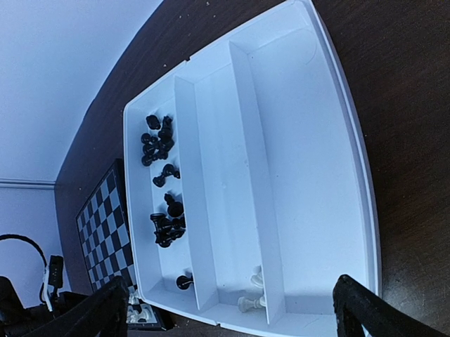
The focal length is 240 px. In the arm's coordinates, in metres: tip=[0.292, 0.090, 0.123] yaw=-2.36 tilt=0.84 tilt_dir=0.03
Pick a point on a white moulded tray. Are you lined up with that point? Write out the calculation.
White moulded tray: pixel (274, 185)
Spot straight below the gripper: (317, 245)
Error right in the picture: about -0.038 m
Error up in the picture: about 0.051 m
Picture right, in the arm's axes = (cos(yaw), sin(yaw)) = (cos(-2.36), sin(-2.36)) = (-0.710, -0.704)
Picture up, in the arm's axes = (-sin(yaw), cos(yaw)) = (0.704, -0.710)
Move = error right * picture right + error up * picture up = -0.038 * (-0.710, -0.704) + 0.051 * (0.704, -0.710) = (0.063, -0.009) m
New position = tip + move = (0.292, 0.090) + (0.063, -0.009) = (0.355, 0.081) m
Distance to move = sqrt(0.063^2 + (-0.009)^2) = 0.064 m
Lined up (within 0.02 m)? 0.064 >= 0.02, so no
